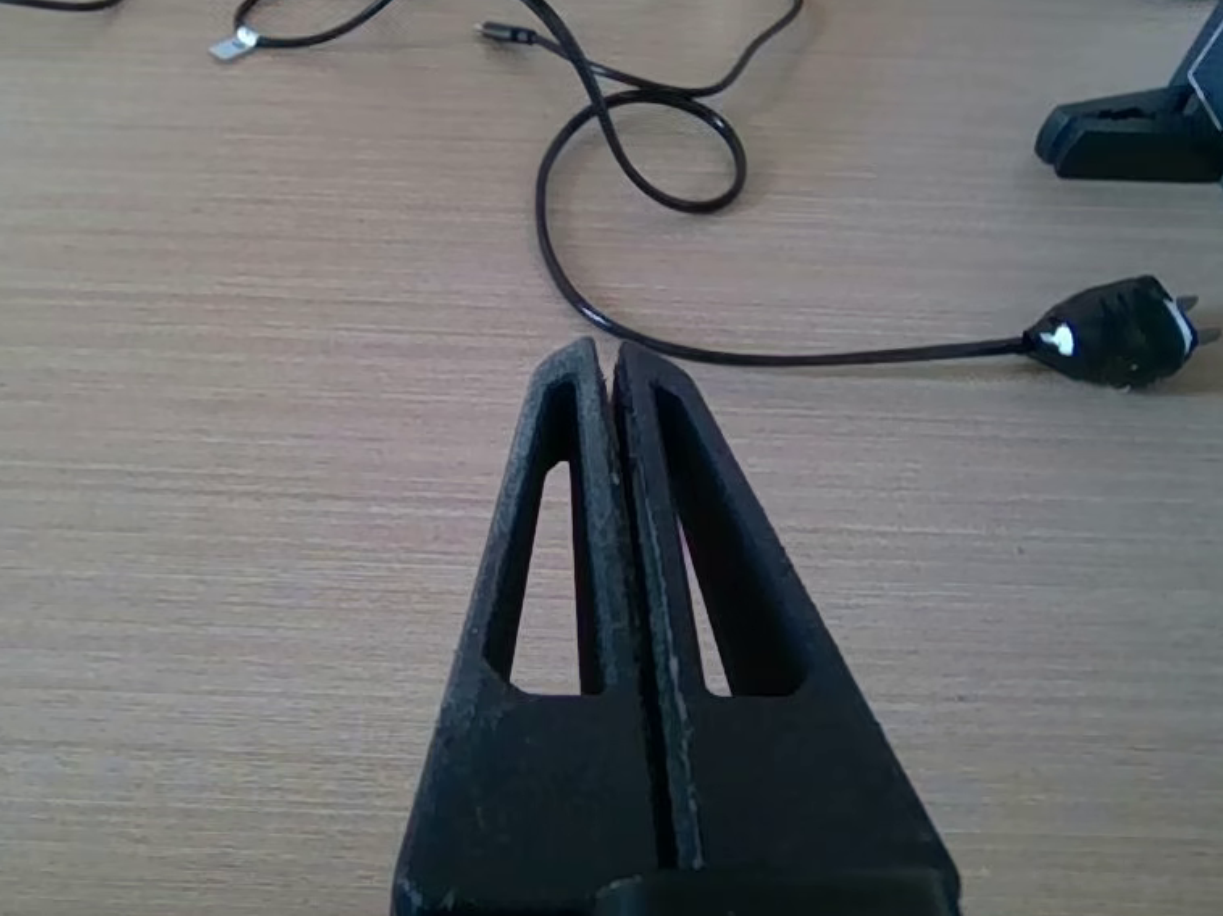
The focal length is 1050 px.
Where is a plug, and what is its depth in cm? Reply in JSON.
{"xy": [1115, 337], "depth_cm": 30.0}
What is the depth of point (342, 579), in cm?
26.4
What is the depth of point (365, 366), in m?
0.307
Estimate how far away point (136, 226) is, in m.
0.341
